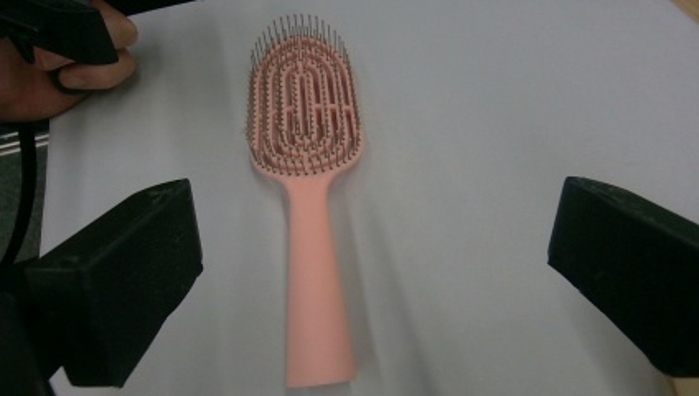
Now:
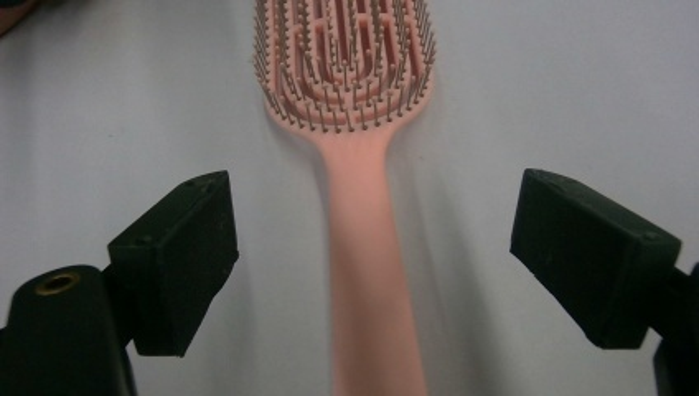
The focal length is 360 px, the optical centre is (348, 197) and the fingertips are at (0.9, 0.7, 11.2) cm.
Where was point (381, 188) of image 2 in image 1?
[323, 214]
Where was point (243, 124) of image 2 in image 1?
[234, 173]
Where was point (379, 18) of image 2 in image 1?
[328, 107]
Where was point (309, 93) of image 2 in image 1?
[280, 151]
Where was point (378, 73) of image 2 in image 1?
[326, 140]
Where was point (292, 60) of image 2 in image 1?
[270, 131]
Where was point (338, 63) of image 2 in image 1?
[300, 134]
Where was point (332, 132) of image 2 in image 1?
[293, 176]
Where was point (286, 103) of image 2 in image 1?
[265, 158]
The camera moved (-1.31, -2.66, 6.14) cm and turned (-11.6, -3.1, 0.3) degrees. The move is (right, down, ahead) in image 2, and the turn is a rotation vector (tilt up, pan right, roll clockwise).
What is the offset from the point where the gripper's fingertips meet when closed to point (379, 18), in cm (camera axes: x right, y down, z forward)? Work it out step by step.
Match in image 1: (328, 107)
Lens distortion: small
Corrected for the turn = (328, 107) rotated by (11.6, 3.1, -0.3) degrees = (346, 25)
Disparity in x = 346 − 379 = -33 px
Pixels from centre = 346 − 348 = -2 px
Depth = (focal length × move right − pixels from centre × move ahead) ÷ disparity = (360 × (-1.31) − (-2) × 6.14) ÷ (-33) = (-471.6 − (-12.28)) ÷ (-33) = -459.32 ÷ (-33) = 13.9 cm
Right of the camera = (x − centre x) × depth ÷ focal length = (379 − 348) × 13.9 ÷ 360 = 1.2 cm
Down from the camera = (y − centre y) × depth ÷ focal length = (18 − 197) × 13.9 ÷ 360 = -6.9 cm
Offset = (right, down, depth) − fingertips = (1.2, -6.9, 13.9) − (0.9, 0.7, 11.2) = (0.3, -7.6, 2.7) cm
Is that point where the fingertips would close? no
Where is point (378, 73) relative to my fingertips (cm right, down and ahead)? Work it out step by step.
Match in image 1: (326, 140)
Lens distortion: small
Corrected for the turn = (326, 140) rotated by (11.6, 3.1, -0.3) degrees = (344, 62)
Disparity in x = 344 − 378 = -34 px
Pixels from centre = 344 − 348 = -4 px
Depth = (focal length × move right − pixels from centre × move ahead) ÷ disparity = (360 × (-1.31) − (-4) × 6.14) ÷ (-34) = (-471.6 − (-24.56)) ÷ (-34) = -447.04 ÷ (-34) = 13.1 cm
Right of the camera = (x − centre x) × depth ÷ focal length = (378 − 348) × 13.1 ÷ 360 = 1.1 cm
Down from the camera = (y − centre y) × depth ÷ focal length = (73 − 197) × 13.1 ÷ 360 = -4.5 cm
Offset = (right, down, depth) − fingertips = (1.1, -4.5, 13.1) − (0.9, 0.7, 11.2) = (0.2, -5.2, 1.9) cm
Is that point where the fingertips would close? no
